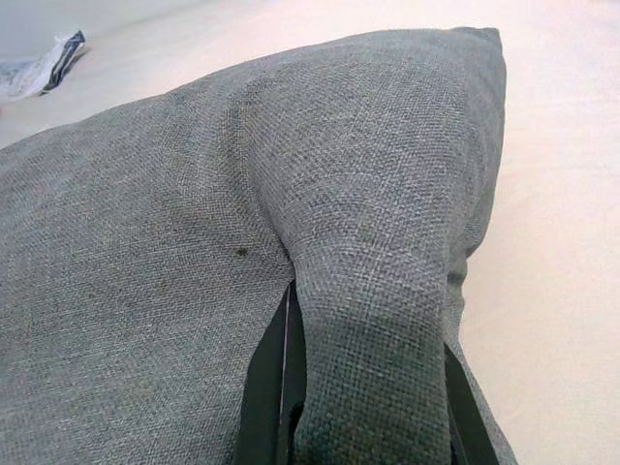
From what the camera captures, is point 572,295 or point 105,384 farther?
point 572,295

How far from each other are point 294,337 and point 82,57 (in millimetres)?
905

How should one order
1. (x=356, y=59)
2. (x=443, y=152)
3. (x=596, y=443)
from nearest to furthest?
(x=443, y=152) < (x=356, y=59) < (x=596, y=443)

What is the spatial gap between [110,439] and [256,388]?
0.052 m

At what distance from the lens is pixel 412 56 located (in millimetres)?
120

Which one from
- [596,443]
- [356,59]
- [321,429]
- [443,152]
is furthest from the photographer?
[596,443]

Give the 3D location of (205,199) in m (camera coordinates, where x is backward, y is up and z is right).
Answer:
(-0.125, 0.009, -0.034)

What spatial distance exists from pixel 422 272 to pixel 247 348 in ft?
0.183

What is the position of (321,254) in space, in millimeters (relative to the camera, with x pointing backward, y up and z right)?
(-75, -5, 2)

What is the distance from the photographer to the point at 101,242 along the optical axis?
12.6cm

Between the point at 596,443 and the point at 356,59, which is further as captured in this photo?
the point at 596,443

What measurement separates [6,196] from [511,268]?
0.788ft

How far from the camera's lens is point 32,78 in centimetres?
77.1

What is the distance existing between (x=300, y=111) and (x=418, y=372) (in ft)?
0.241

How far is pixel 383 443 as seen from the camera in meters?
0.060

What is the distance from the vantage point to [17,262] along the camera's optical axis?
0.419 ft

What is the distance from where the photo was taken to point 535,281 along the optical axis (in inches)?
8.41

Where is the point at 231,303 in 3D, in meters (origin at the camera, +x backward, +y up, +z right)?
(-0.114, -0.022, -0.023)

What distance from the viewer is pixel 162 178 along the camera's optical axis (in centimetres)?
13.3

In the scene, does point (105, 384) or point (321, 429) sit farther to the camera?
point (105, 384)

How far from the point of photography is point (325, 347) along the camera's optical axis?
67mm

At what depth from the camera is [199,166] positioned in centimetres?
13.0
